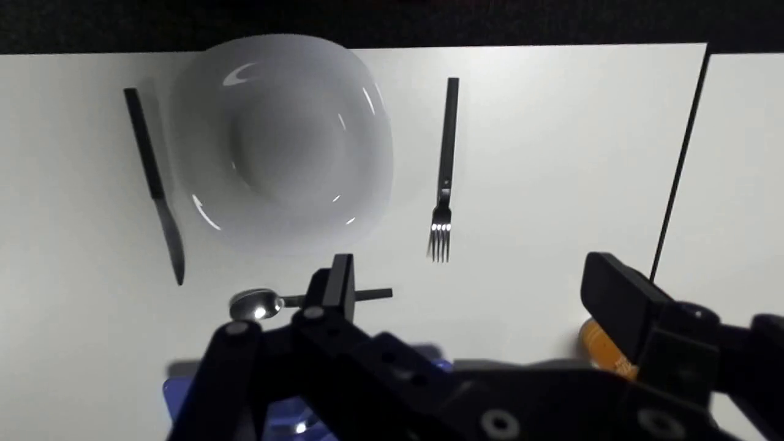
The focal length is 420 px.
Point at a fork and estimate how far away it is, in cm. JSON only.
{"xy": [442, 213], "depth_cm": 47.1}
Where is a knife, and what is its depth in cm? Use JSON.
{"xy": [173, 237], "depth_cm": 47.8}
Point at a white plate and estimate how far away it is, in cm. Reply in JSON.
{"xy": [282, 152], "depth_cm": 44.2}
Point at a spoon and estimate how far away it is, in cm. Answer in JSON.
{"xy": [257, 304], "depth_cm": 49.4}
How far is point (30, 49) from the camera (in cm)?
115.6
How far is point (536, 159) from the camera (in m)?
0.45
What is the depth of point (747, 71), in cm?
42.4
